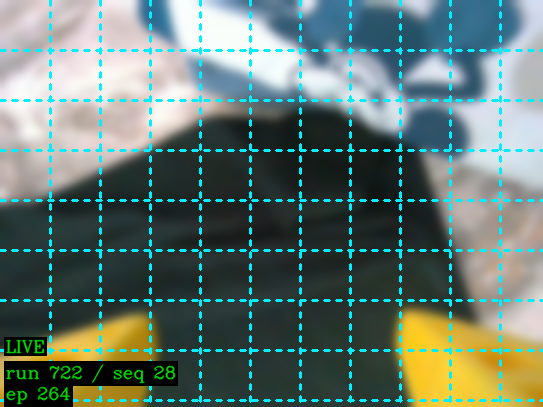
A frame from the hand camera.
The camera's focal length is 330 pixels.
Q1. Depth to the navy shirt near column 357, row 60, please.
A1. 116 millimetres

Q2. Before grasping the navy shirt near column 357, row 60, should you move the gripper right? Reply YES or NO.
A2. YES

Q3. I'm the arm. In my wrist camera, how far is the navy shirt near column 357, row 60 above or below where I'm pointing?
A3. up 68 millimetres

